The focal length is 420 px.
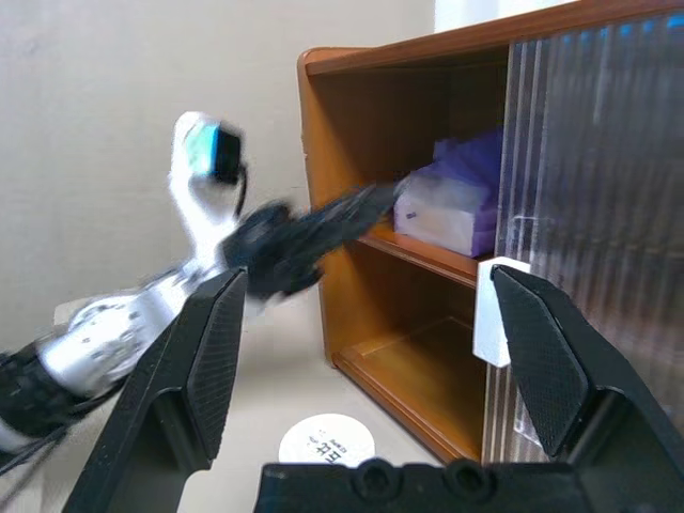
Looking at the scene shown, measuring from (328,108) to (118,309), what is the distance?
0.215m

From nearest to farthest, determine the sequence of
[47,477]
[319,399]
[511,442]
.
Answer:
[511,442] → [47,477] → [319,399]

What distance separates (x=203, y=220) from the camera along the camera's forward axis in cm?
27.2

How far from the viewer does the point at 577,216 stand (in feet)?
0.598

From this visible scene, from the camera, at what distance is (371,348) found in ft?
1.415

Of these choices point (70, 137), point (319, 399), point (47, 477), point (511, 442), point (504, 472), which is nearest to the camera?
point (504, 472)

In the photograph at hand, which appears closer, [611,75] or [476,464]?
[476,464]

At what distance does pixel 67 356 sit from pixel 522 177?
0.289 metres

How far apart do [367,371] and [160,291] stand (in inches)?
8.10

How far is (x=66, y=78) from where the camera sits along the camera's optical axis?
2.501 ft

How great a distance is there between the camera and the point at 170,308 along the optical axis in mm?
275

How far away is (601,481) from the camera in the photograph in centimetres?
7.1

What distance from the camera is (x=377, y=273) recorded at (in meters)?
0.409

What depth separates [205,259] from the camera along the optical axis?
269 mm

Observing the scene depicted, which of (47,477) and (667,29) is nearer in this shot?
(667,29)

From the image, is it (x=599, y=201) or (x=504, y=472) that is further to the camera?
(x=599, y=201)

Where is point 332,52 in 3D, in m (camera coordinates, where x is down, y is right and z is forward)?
(-0.151, -0.002, 0.313)

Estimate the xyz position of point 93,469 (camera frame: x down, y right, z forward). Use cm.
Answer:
(3.0, -3.4, 5.9)

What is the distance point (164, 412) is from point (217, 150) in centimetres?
23.1

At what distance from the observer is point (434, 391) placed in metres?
0.366

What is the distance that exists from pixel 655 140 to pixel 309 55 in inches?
9.45

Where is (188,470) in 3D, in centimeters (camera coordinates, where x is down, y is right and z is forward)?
(4.0, -2.7, 7.7)

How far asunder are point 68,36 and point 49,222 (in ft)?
1.125
